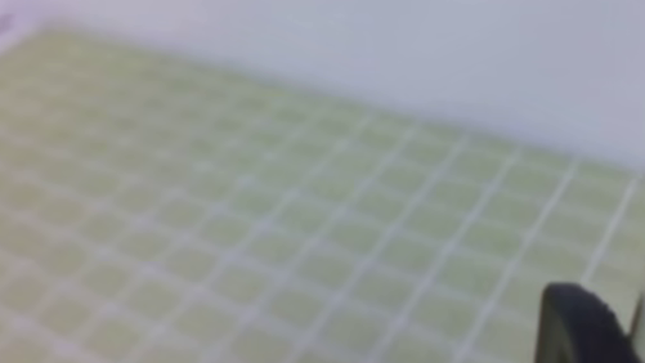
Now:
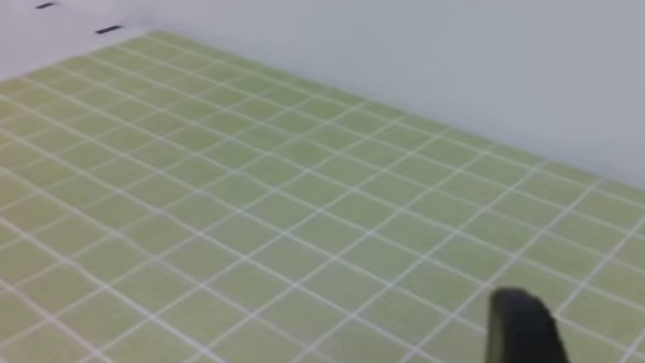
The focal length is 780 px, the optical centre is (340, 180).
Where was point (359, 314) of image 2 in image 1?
[256, 312]
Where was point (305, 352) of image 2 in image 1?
[208, 359]
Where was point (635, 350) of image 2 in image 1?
[492, 307]
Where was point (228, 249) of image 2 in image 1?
[130, 266]
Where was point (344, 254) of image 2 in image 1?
[238, 253]
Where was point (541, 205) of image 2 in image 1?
[414, 171]
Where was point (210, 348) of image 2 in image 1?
out of view
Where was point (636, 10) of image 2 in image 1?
out of view
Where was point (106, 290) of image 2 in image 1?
[21, 329]
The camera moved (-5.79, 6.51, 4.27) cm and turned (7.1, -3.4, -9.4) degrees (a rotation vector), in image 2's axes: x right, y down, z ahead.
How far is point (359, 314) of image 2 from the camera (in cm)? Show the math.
In image 1: (256, 312)
Lens distortion: small
With the camera's turn undone = (256, 312) rotated by (-7.1, 3.4, 9.4) degrees = (272, 400)
Disparity in x = 272 - 359 = -87 px
Pixels from centre = 272 - 340 = -68 px
Depth = (focal length × move right - pixels from centre × move ahead) / disparity = (780 × (-5.79) - (-68) × 4.27) / (-87) = (-4516.2 - (-290.36)) / (-87) = -4225.84 / (-87) = 48.6 cm
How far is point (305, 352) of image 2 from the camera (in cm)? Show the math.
In image 1: (208, 359)
Lens distortion: small
With the camera's turn undone = (208, 359) rotated by (-7.1, 3.4, 9.4) degrees = (215, 440)
Disparity in x = 215 - 305 = -90 px
Pixels from centre = 215 - 340 = -125 px
Depth = (focal length × move right - pixels from centre × move ahead) / disparity = (780 × (-5.79) - (-125) × 4.27) / (-90) = (-4516.2 - (-533.75)) / (-90) = -3982.45 / (-90) = 44.2 cm
